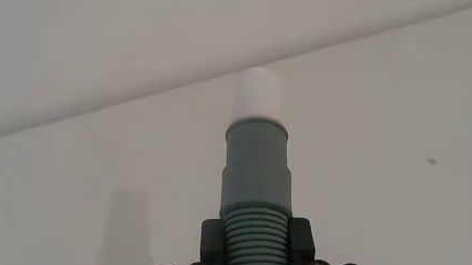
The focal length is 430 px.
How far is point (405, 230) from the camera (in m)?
0.27
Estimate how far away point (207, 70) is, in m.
0.35
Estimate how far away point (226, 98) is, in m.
0.34
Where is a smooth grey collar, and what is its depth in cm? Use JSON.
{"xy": [258, 152], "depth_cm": 17.3}
